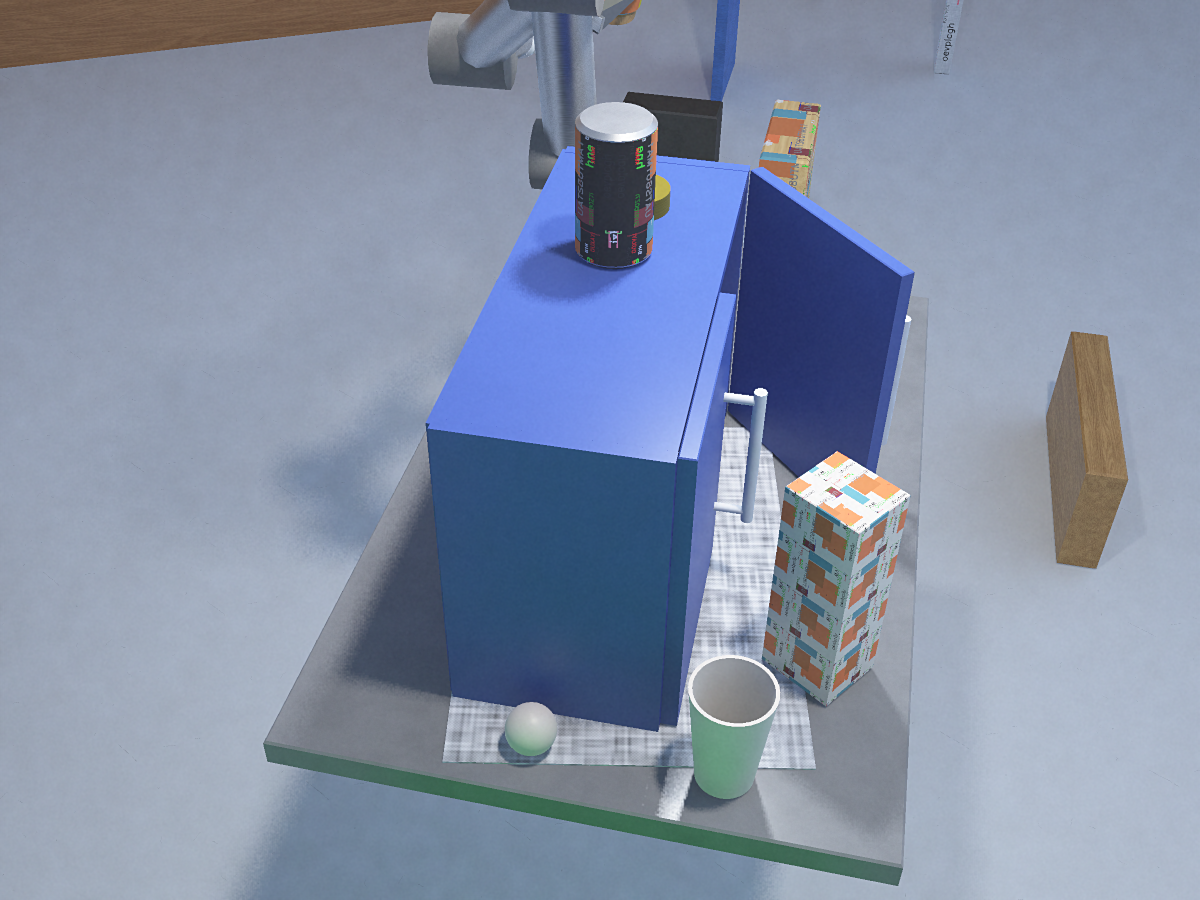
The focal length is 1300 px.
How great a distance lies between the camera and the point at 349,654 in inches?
44.86

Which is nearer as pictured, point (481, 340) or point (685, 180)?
point (481, 340)

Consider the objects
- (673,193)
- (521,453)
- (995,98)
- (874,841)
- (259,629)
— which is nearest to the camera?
(521,453)

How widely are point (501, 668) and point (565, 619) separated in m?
0.089

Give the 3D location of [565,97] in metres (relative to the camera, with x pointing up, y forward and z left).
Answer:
(0.370, 1.358, 0.036)

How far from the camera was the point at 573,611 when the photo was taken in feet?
3.296

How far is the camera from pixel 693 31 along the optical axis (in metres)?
4.352

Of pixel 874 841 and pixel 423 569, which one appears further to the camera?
pixel 423 569

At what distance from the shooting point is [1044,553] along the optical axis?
95.60 inches

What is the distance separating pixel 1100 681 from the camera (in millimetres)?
2190

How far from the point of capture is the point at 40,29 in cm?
402.1

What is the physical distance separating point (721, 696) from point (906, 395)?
0.546 metres

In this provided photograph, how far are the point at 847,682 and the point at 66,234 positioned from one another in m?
2.779

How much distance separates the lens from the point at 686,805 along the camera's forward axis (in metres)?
1.023

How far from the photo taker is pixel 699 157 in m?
2.773

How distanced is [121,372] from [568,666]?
6.840 ft

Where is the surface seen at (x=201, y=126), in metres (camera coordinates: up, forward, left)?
(0.939, 3.759, 1.156)
